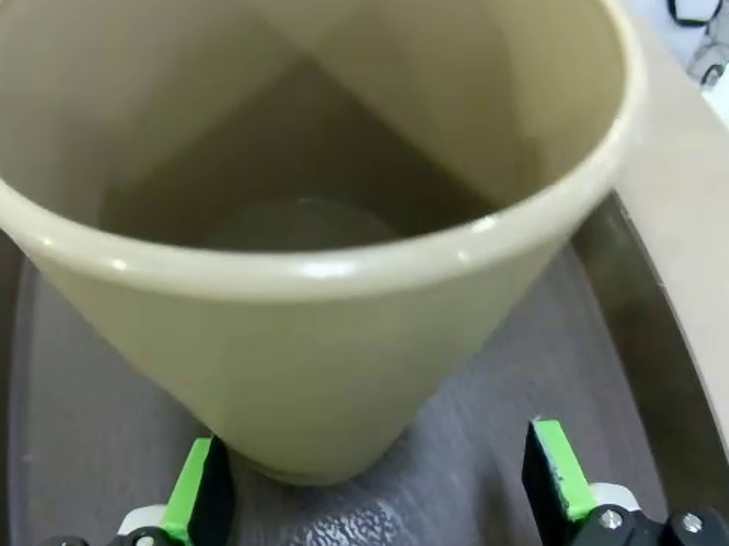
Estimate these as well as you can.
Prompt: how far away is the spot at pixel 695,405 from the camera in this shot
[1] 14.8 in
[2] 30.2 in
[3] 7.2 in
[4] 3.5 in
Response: 3

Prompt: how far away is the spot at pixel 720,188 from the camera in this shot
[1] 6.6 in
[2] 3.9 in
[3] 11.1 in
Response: 3

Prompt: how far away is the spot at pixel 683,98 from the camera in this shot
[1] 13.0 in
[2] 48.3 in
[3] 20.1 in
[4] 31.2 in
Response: 1

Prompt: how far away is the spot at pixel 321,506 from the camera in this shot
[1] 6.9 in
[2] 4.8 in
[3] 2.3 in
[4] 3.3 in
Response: 1

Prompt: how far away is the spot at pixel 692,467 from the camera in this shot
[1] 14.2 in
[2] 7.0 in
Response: 2

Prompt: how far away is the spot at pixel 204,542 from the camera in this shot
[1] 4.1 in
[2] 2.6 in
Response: 1

